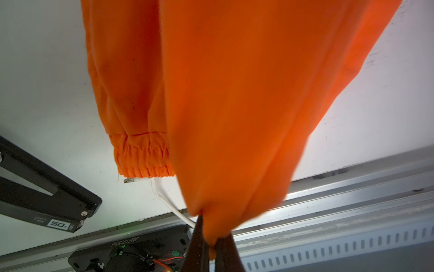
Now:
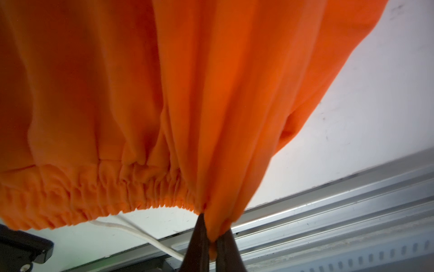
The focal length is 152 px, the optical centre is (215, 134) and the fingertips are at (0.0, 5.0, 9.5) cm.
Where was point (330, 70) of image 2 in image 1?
[332, 96]
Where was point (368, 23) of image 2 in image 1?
[356, 69]
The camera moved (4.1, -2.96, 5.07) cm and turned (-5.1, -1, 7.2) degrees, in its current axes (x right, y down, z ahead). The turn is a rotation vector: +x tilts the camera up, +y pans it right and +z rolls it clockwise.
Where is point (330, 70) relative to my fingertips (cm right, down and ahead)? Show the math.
In image 1: (332, 96)
Lens distortion: small
With the camera's turn undone = (332, 96) rotated by (5.1, 1, -7.2) degrees = (333, 65)
Disparity in y = 65 - 70 = -5 px, too small to triangulate
Depth: about 8.8 cm
Right of the camera: about 6.7 cm
Down from the camera: about -3.5 cm
From the fingertips = (right, down, depth) - fingertips = (6.7, -3.5, 8.8) - (0.0, 5.0, 9.5) = (6.7, -8.5, -0.7) cm
Would closing now pinch that exact spot? no
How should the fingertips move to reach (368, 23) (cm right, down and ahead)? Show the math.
In image 1: (356, 69)
Lens distortion: small, but non-square pixels can throw off triangulation
Depth: about 7.8 cm
Right of the camera: about 7.9 cm
Down from the camera: about -5.3 cm
From the fingertips = (right, down, depth) - fingertips = (7.9, -5.3, 7.8) - (0.0, 5.0, 9.5) = (7.9, -10.3, -1.7) cm
Would closing now pinch that exact spot? no
